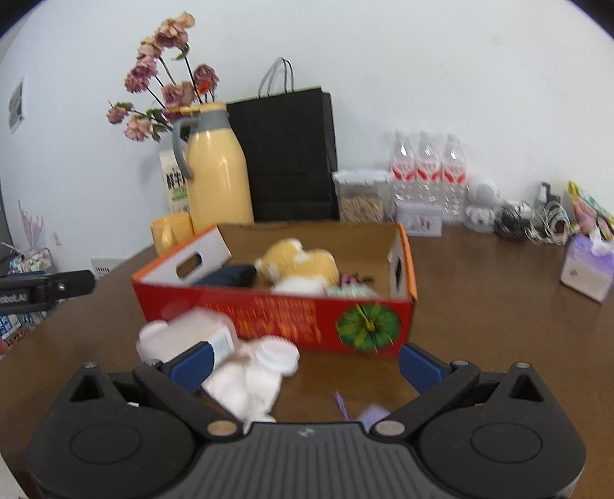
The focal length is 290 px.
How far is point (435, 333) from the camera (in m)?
0.294
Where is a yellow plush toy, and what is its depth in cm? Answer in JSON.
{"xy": [297, 271], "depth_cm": 32.0}
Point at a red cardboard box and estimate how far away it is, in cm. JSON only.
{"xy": [374, 250], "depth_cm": 45.3}
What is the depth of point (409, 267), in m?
0.283
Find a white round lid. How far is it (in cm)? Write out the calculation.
Location: (278, 354)
Opposite edges: (259, 346), (297, 363)
Apparent size = √((297 - 259)² + (363 - 346)²) = 42 px
True size ≈ 4.0 cm
Distance = focal length · true size / apparent size = 290 · 4.0 / 42 = 27.6 cm
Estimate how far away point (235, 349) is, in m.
0.271
